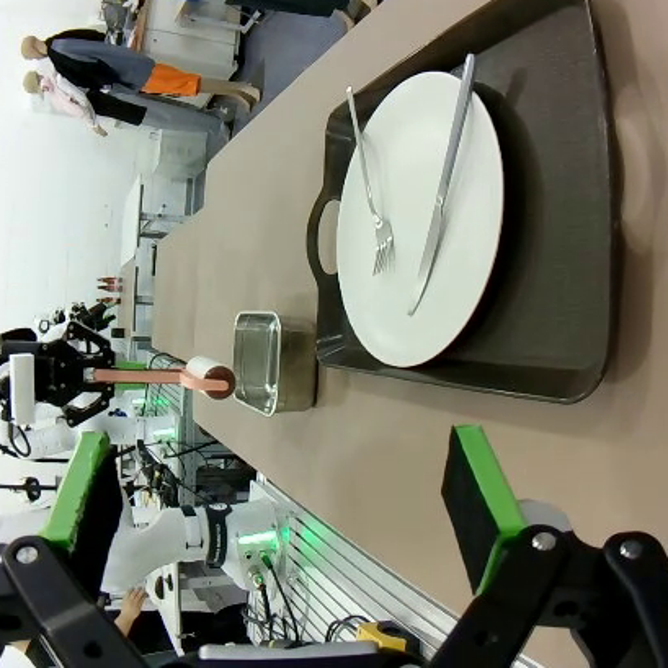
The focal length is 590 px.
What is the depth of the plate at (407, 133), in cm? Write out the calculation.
Actual size ≈ 25.4 cm
Opposite edges: (395, 364), (444, 74)
Size in the image = √((444 - 395)² + (364 - 74)²) = 294 px
Depth = focal length · actual size / size in the image = 590 · 25.4 / 294 = 51.0 cm
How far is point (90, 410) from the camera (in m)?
0.710
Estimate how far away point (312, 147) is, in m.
0.787
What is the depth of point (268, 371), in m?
0.785
